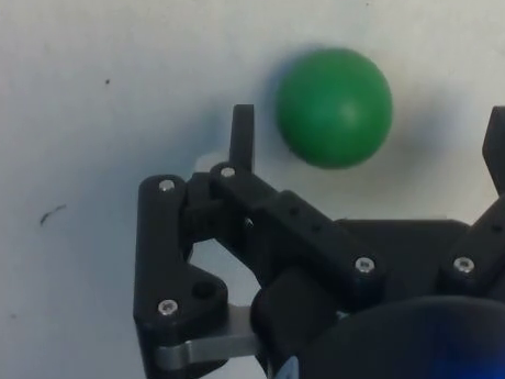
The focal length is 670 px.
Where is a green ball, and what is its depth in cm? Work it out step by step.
Location: (334, 97)
Endpoints: (334, 48), (334, 167)
Size in the image = 167 − 48 = 119 px
Actual size ≈ 4.2 cm
Depth = focal length × actual size ÷ size in the image = 670 × 4.2 ÷ 119 = 23.6 cm
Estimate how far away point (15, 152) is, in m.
0.272
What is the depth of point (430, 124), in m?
0.279
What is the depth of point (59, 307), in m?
0.328
